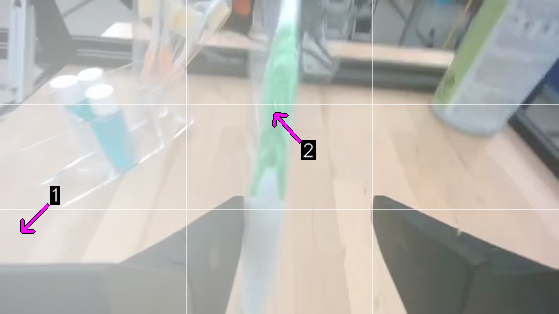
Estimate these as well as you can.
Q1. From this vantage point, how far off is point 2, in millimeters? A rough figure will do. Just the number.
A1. 94

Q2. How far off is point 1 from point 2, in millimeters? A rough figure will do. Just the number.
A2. 295

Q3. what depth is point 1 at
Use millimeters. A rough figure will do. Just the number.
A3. 254

